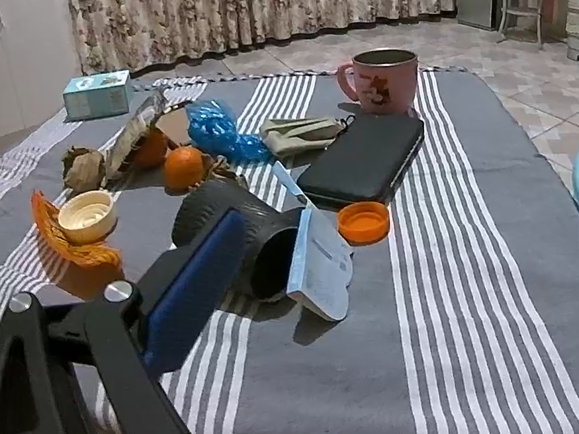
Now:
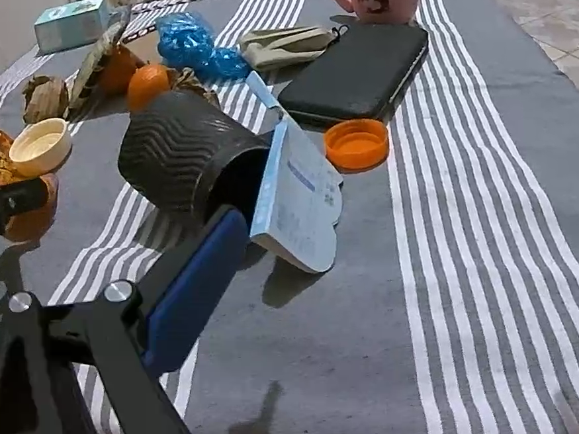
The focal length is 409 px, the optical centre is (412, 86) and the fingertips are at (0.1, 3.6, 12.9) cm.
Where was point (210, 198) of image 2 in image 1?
[254, 266]
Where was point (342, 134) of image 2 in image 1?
[352, 214]
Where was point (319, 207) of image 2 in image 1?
[336, 272]
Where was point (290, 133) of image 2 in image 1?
[313, 216]
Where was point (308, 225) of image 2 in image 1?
[328, 285]
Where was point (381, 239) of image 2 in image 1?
[387, 296]
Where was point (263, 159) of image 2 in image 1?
[293, 236]
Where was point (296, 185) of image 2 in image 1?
[319, 255]
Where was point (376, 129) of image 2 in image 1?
[379, 209]
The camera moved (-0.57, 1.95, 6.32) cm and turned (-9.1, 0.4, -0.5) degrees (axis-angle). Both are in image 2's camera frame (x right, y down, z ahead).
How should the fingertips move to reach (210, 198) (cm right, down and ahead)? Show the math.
Match in image 1: (254, 266)
Lens distortion: large, but it has little effect on this depth
With the camera's turn undone = (254, 266) rotated by (9.1, -0.4, 0.5) degrees = (258, 192)
Parallax in x = 258 - 210 = 48 px
Pixels from centre = 258 - 412 = -154 px
Depth = (focal length * move right - pixels from centre * move ahead) / parallax = (409 * (-0.57) - (-154) * 6.32) / 48 = (-233.13 - (-973.28)) / 48 = 740.15 / 48 = 15.4 cm
Right of the camera ≈ -8.6 cm
Down from the camera ≈ 4.7 cm
From the fingertips = (right, down, depth) - fingertips = (-8.6, 4.7, 15.4) - (0.1, 3.6, 12.9) = (-8.7, 1.1, 2.5) cm
Between the fingers? no
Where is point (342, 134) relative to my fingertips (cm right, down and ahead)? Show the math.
Match in image 1: (352, 214)
Lens distortion: too large to triangulate
Depth by eye ≈ 25.8 cm
Right of the camera = (x - centre x) * depth / focal length = (342 - 412) * 25.8 / 409 = -4.4 cm
Down from the camera = (y - centre y) * depth / focal length = (134 - 86) * 25.8 / 409 = 3.0 cm
From the fingertips = (right, down, depth) - fingertips = (-4.4, 3.0, 25.8) - (0.1, 3.6, 12.9) = (-4.5, -0.6, 12.9) cm
Between the fingers? no
